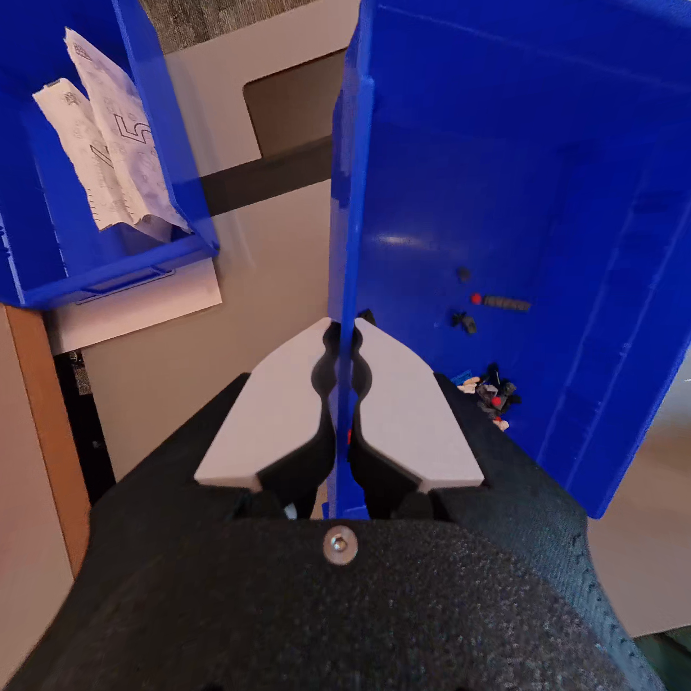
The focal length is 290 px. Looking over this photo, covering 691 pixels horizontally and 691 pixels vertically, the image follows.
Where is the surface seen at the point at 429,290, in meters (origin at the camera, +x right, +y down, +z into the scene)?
(0.066, -0.043, 0.226)

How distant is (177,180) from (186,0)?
1474mm

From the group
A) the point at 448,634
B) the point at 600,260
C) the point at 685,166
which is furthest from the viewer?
the point at 600,260

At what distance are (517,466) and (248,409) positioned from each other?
6.8 centimetres

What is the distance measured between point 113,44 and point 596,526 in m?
0.75

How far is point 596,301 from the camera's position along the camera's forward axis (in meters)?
0.21

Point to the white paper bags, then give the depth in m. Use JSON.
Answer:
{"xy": [112, 142], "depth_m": 0.258}

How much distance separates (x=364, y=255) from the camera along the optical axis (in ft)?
0.67

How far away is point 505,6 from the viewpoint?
0.11m

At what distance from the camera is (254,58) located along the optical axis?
1.092ft

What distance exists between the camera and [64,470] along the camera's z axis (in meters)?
0.29

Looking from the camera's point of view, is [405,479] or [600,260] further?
[600,260]

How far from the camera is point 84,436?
34.2 centimetres

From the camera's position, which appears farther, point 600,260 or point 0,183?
point 0,183

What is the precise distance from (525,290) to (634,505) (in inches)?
10.42

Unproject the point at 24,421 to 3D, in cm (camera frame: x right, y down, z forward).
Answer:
(-30.7, 7.2, 27.7)

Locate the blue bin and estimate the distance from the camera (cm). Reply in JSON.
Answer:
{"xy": [179, 209], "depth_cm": 23.6}

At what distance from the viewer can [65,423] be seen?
0.30 meters

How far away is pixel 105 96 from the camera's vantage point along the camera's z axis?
262 mm
